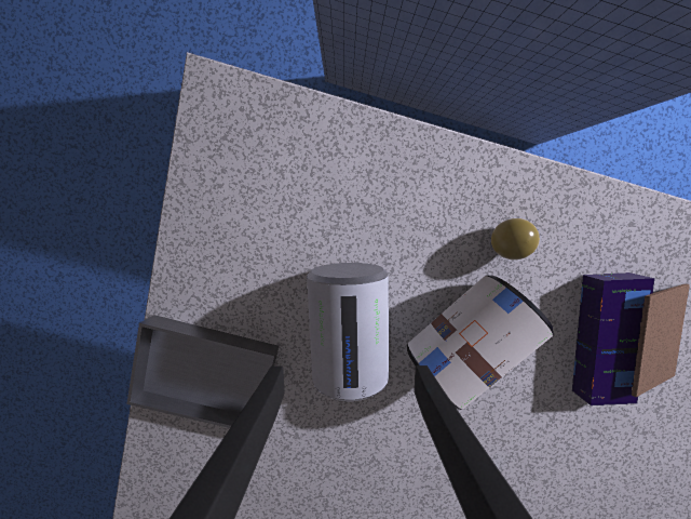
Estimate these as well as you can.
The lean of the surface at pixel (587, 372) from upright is 0°.
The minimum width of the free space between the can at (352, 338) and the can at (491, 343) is 20 mm.
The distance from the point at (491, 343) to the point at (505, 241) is 93 mm.
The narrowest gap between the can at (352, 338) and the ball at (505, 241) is 107 mm.
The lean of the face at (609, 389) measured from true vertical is 90°.
